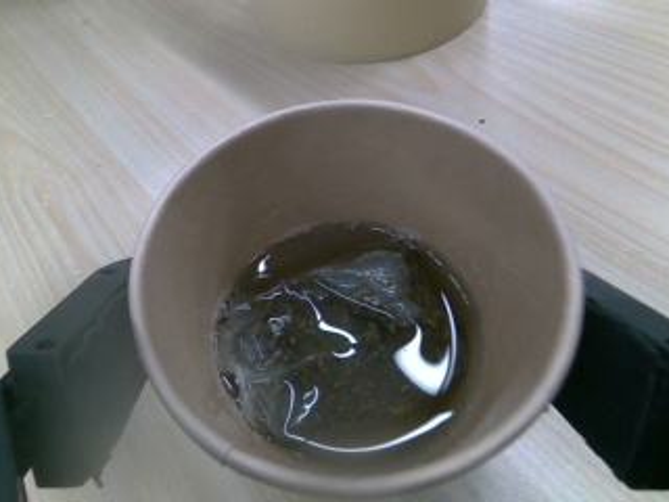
1. How far does the spot at (387, 229) lie from the point of view of this shot? No need to be exact.
I'd say 104 mm.
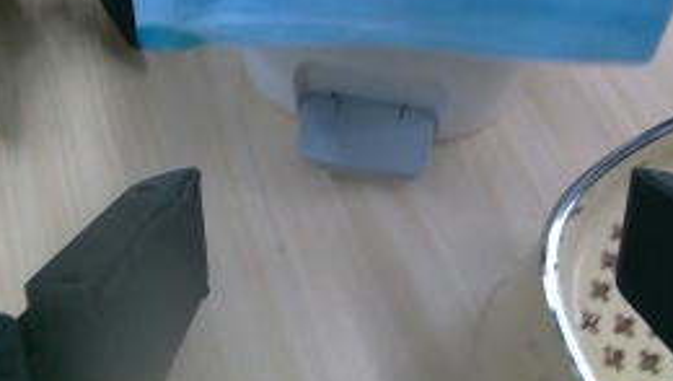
2. How far does the spot at (467, 270) lie from the point of view of this shot? No need to be exact.
I'd say 288 mm.
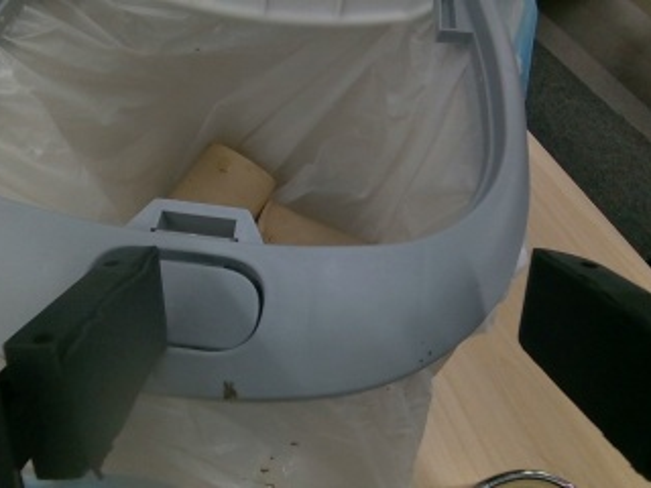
3. How far does the spot at (570, 297) lie from the point of view of this shot? No need to be exact.
I'd say 85 mm.
